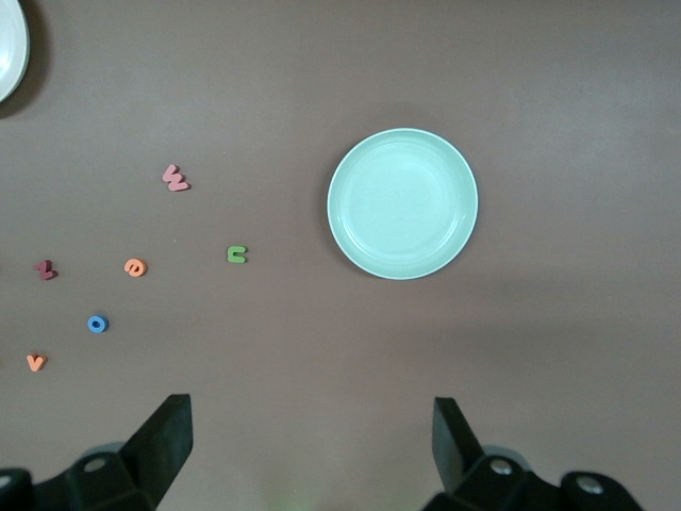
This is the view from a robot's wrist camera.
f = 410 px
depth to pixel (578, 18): 52 centimetres.
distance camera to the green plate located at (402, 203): 56 centimetres.
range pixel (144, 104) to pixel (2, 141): 20 centimetres.
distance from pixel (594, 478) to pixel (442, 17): 56 centimetres.
